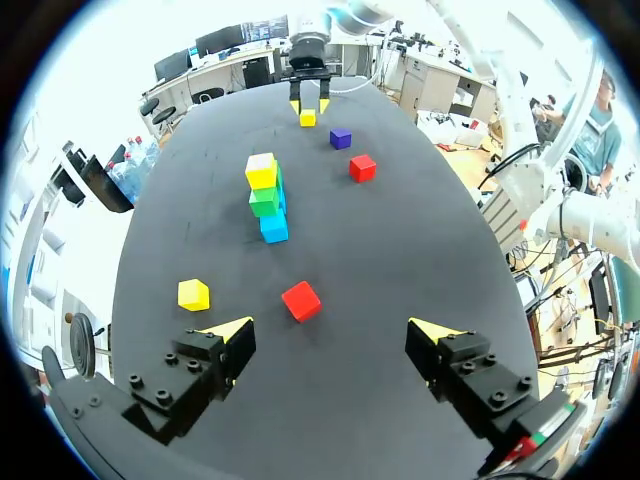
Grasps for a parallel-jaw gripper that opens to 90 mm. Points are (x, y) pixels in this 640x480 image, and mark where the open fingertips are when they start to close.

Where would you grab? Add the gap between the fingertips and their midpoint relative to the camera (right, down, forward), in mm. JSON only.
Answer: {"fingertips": [[338, 175], [383, 171]], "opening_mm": 78, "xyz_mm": [52, -117, 326]}

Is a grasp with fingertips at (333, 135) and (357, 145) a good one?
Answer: Yes

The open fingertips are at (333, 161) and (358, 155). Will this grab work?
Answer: No

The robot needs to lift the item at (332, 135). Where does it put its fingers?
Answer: [[325, 141], [356, 143]]

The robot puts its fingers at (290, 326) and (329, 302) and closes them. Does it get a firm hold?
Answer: Yes

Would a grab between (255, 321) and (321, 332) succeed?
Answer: No

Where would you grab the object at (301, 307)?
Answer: [[283, 317], [322, 291]]

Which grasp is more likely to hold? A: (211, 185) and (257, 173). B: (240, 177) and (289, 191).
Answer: B

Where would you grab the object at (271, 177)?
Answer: [[242, 196], [287, 188]]

